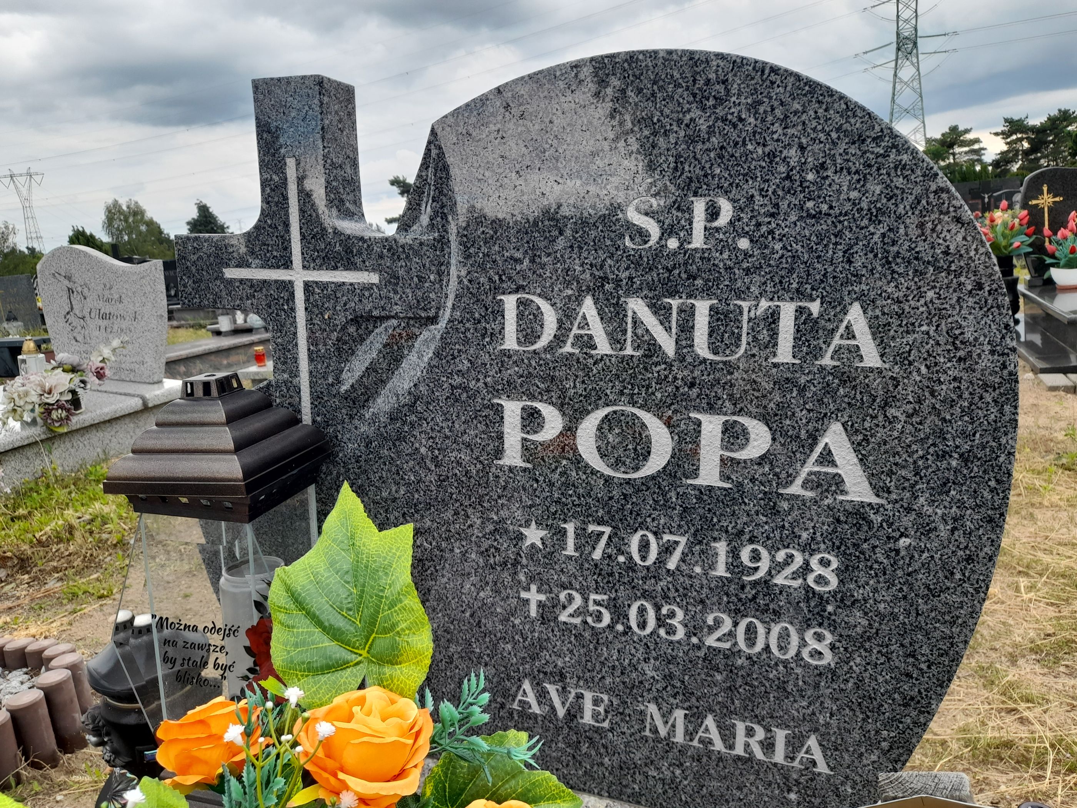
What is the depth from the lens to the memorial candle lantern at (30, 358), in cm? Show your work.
Opposite edges: (28, 337), (28, 374)
True size across the line of sight ≈ 17.9 cm
Size in pixels = 374 − 337 = 37 px
Focal length ≈ 780 px
Distance from the camera = focal length × true size / size in pixels = 780 × 17.9 / 37 = 377.4 cm
